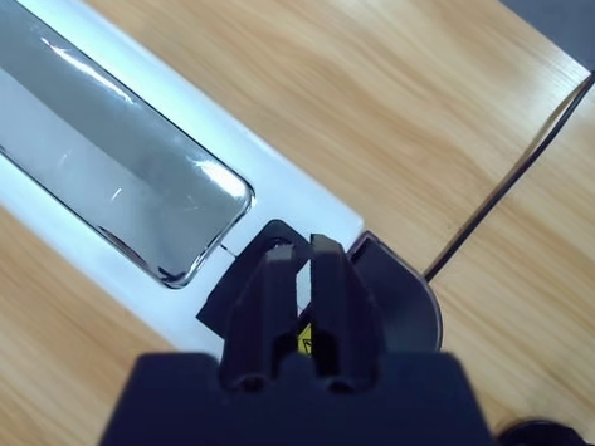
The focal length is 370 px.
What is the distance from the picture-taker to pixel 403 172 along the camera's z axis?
372 mm

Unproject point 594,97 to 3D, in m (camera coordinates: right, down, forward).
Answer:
(0.298, -0.126, 0.387)

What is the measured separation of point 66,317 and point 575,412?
49.0cm

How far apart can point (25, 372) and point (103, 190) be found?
305 millimetres

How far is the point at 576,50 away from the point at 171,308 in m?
1.529

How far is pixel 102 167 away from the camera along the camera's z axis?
0.142 metres

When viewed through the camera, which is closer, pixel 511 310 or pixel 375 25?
pixel 511 310

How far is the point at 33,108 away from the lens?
0.476 feet

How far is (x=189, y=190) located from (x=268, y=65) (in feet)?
0.947

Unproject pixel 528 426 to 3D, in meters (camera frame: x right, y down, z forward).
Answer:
(0.213, 0.187, 0.324)

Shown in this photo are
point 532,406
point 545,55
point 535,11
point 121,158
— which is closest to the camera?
point 121,158

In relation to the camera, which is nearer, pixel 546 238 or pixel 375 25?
pixel 546 238

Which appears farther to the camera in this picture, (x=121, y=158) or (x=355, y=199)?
(x=355, y=199)

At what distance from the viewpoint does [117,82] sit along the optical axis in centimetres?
15.2

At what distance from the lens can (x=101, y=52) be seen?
0.157m

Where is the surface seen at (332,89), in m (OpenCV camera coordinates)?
(0.035, -0.131, 0.388)

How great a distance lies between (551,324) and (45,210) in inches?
16.08

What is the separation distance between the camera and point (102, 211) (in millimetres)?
141

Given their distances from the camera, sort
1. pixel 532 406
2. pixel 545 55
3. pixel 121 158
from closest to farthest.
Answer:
pixel 121 158
pixel 532 406
pixel 545 55

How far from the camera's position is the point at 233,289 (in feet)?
0.441

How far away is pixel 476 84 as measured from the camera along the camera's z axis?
389 mm

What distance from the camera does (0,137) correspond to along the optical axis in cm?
14.7

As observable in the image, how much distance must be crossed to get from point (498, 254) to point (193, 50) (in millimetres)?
360
